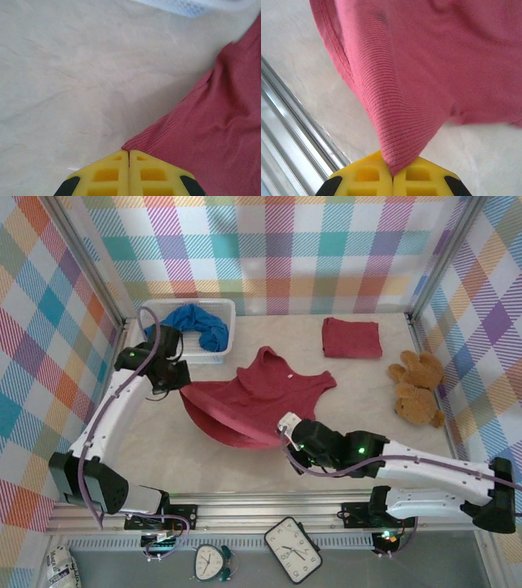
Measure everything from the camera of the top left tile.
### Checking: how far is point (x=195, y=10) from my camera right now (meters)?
0.247

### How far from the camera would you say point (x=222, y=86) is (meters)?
0.298

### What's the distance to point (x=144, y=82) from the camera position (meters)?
0.294

